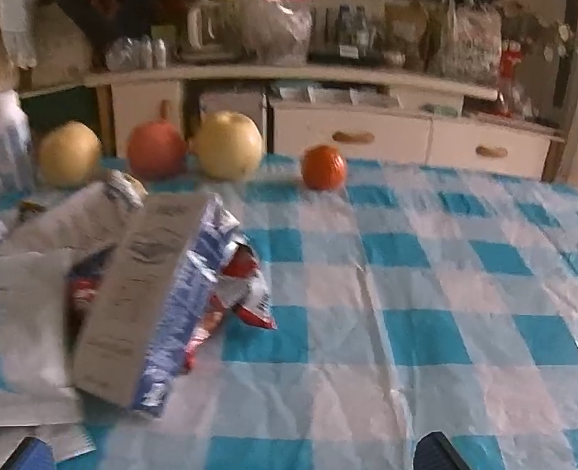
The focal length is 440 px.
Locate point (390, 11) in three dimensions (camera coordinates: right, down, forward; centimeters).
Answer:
(40.6, -87.9, 152.6)

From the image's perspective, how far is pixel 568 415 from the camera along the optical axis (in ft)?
0.744

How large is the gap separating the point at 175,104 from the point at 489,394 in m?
1.381

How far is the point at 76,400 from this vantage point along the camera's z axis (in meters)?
0.196

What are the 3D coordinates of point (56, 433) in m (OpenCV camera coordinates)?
(-0.121, 0.100, 0.189)

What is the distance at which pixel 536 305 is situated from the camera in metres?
0.327

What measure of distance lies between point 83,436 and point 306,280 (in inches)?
7.83

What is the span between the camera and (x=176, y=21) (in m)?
1.449

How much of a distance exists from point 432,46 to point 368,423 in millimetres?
1584

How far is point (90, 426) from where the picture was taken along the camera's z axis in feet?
0.679

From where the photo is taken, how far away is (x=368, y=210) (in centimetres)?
44.8

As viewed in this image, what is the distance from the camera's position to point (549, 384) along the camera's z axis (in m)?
0.250

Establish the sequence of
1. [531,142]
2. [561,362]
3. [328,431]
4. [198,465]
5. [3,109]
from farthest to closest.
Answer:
[531,142] > [3,109] > [561,362] > [328,431] > [198,465]

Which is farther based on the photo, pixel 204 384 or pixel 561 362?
pixel 561 362

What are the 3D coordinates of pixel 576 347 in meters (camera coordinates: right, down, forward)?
(0.228, 0.074, 0.284)

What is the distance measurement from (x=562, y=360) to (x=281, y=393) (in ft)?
0.690

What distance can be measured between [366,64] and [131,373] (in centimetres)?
146.6

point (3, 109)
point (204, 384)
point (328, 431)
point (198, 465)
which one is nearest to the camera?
point (198, 465)

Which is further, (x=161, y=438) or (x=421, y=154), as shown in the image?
(x=421, y=154)

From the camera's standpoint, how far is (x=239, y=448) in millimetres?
204

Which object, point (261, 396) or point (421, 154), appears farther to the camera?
point (421, 154)

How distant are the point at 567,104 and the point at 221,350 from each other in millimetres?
1869

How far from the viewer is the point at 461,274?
0.358 m
